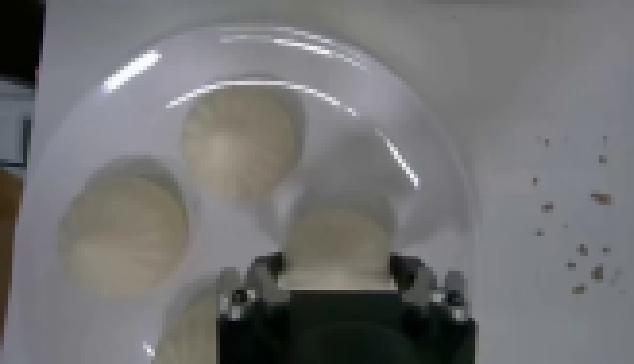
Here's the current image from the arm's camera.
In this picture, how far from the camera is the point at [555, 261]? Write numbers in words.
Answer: Two hundred forty-seven millimetres
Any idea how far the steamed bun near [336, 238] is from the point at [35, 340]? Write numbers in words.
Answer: Two hundred forty-one millimetres
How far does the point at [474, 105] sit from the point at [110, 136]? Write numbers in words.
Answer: Two hundred seventy-eight millimetres
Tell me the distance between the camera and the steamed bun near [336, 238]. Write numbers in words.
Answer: Two hundred twenty-eight millimetres
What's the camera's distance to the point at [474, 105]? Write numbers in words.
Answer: Two hundred fifty-four millimetres
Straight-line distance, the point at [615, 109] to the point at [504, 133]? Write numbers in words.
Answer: Eighty-nine millimetres
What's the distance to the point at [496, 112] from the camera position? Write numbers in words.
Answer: Two hundred fifty-three millimetres
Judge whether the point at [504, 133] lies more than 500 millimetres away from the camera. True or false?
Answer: False
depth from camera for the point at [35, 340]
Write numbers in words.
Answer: Two hundred forty-four millimetres
